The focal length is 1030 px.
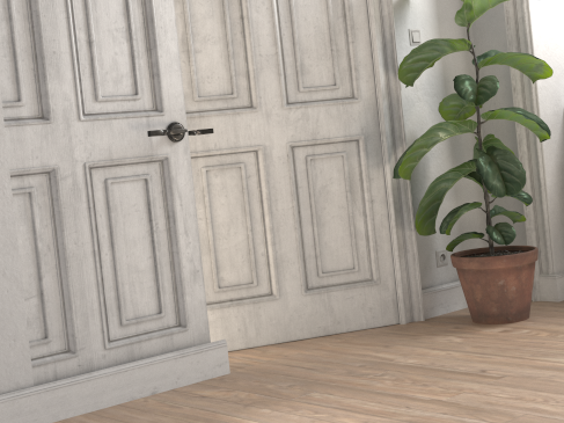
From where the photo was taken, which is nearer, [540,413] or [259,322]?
[540,413]

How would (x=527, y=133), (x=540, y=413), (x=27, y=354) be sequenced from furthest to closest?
(x=527, y=133) > (x=27, y=354) > (x=540, y=413)

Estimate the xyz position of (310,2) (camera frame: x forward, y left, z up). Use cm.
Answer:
(469, -13, 96)

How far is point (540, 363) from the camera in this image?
376 centimetres

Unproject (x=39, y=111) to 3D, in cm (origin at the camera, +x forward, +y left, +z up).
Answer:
(371, 88, 36)

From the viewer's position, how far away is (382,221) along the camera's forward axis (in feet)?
15.8

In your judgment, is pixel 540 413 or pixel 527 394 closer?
pixel 540 413

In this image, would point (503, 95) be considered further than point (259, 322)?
Yes

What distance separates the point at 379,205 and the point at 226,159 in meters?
0.76

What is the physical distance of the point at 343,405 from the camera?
3.46 metres

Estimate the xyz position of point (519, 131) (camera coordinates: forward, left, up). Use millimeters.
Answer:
(5012, -1162, 391)

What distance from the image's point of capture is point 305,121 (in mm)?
4680

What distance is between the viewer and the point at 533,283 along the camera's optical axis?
15.2 ft

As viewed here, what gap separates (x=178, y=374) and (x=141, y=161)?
838 millimetres

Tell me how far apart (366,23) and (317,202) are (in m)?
0.86

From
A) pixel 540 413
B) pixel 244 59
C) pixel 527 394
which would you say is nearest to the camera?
pixel 540 413

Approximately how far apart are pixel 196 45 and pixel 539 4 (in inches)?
67.4

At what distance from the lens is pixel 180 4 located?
4.52 meters

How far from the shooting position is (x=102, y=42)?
3.89 metres

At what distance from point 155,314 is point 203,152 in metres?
0.86

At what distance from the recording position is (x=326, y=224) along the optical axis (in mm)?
4741

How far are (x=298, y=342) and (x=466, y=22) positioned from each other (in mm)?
1632

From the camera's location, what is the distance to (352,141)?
15.6 feet
